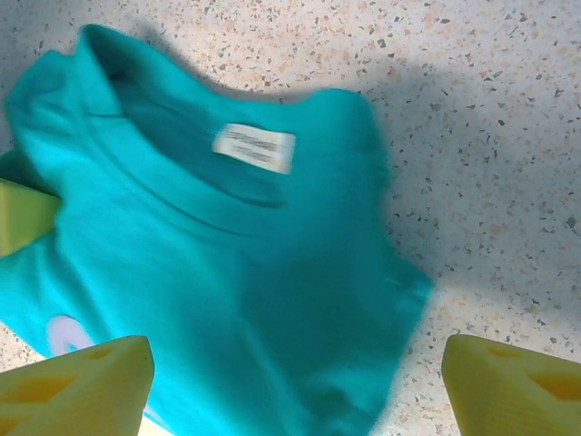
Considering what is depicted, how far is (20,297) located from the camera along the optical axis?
0.19m

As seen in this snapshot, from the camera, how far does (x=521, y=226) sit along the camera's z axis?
0.473 feet

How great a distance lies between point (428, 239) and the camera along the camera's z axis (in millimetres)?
155

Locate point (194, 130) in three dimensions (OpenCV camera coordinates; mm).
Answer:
(-50, -47, 184)

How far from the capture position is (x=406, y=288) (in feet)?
0.50

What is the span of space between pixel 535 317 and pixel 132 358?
0.15 metres

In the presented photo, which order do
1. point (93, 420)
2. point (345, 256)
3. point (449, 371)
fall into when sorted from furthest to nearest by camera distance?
point (345, 256) > point (449, 371) > point (93, 420)

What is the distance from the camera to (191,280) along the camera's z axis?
16.2 centimetres

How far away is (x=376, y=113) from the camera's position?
165 millimetres

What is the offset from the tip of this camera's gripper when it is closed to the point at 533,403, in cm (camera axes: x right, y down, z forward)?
(4.0, -0.3, -3.2)

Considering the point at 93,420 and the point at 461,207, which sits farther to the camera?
the point at 461,207

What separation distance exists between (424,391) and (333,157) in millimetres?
109

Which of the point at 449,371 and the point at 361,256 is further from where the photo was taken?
the point at 361,256

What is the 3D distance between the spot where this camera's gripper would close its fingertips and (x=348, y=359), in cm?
6.4

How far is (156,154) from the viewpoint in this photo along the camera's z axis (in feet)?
0.57

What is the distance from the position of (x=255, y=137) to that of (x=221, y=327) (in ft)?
0.29

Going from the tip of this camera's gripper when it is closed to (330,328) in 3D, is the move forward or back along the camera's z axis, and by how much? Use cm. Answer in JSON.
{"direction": "forward", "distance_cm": 5.6}

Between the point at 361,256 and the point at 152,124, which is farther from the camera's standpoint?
the point at 152,124

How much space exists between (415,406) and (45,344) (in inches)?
7.59

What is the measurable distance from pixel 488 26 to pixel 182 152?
151 millimetres

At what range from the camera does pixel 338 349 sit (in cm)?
14.8

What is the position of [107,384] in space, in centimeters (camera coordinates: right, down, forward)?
(-3.9, 3.4, 7.4)

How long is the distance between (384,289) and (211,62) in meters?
0.15

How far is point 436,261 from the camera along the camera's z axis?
153 mm

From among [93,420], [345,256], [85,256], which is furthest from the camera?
[85,256]

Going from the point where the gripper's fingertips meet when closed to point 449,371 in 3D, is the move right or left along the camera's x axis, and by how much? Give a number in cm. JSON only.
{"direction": "right", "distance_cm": 3.9}

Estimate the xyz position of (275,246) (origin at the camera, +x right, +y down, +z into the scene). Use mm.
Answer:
(-7, 11, 157)
